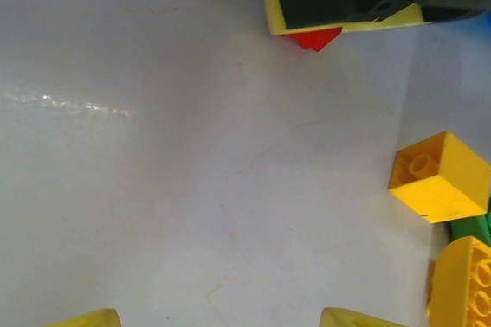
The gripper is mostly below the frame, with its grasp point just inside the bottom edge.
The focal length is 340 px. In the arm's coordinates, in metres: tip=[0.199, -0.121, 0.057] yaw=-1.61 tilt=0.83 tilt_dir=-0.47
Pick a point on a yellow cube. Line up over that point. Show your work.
Yellow cube: pixel (440, 177)
Spot straight below the gripper: (172, 318)
Offset right in the picture ≈ 0.129 m
Offset up in the picture ≈ 0.064 m
Picture right, in the arm's axes = (cos(yaw), sin(yaw)) = (cos(-1.61), sin(-1.61)) = (-0.039, -0.999)
Picture up, in the arm's axes = (-sin(yaw), cos(yaw)) = (0.999, -0.039)
Move = offset right × picture right + offset up × picture up = 0.129 × (-0.039, -0.999) + 0.064 × (0.999, -0.039) = (0.059, -0.131) m
Goal = tip + move = (0.199, -0.121) + (0.059, -0.131) = (0.258, -0.252) m
Distance to move = √(0.059² + (-0.131)²) = 0.144 m
Lined up already (within 0.02 m)? 0.144 ≥ 0.02, so no
